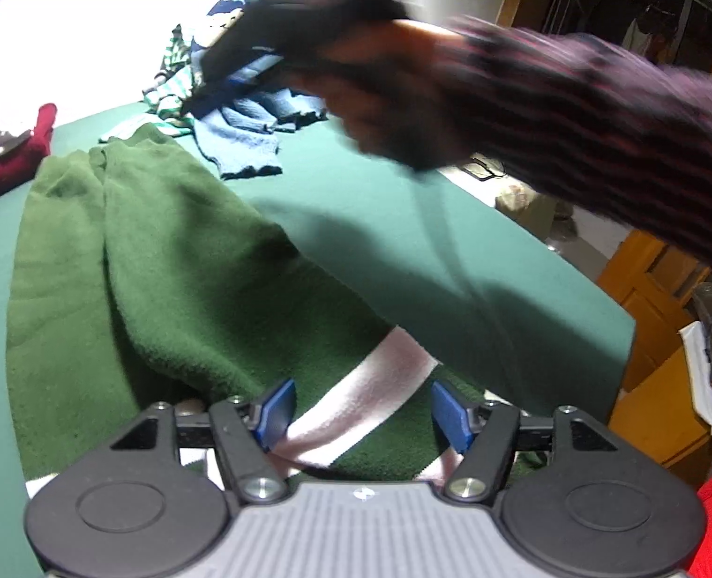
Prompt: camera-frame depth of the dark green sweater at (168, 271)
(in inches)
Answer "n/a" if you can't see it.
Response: 7.3 inches

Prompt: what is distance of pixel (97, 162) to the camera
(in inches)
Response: 10.9 inches

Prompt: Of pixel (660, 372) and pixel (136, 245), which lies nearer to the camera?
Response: pixel (136, 245)

